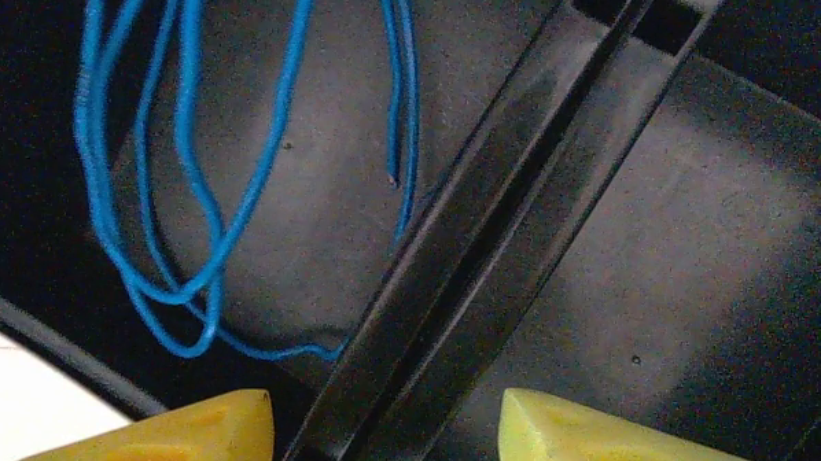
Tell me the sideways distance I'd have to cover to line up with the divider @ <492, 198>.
right 1.5 cm
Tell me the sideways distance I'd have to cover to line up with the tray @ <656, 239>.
right 7.6 cm
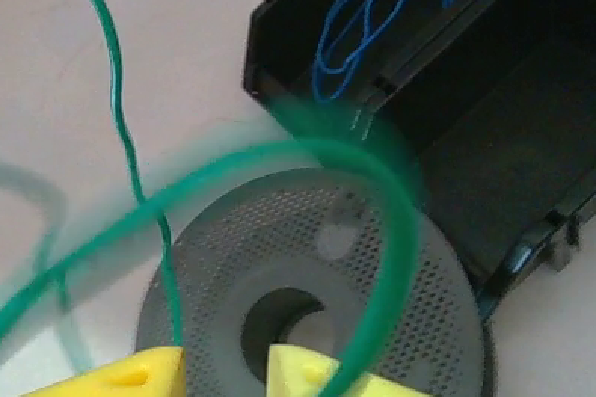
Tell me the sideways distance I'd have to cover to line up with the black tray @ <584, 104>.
right 21.8 cm
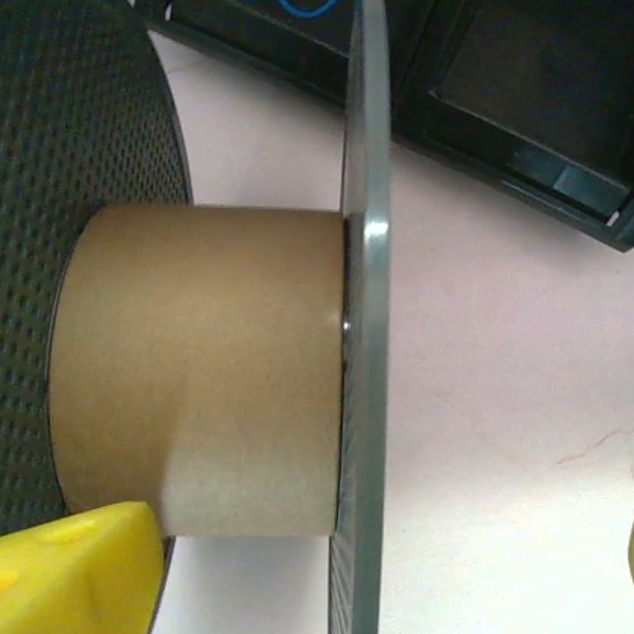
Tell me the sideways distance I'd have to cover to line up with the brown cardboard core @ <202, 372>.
left 4.0 cm
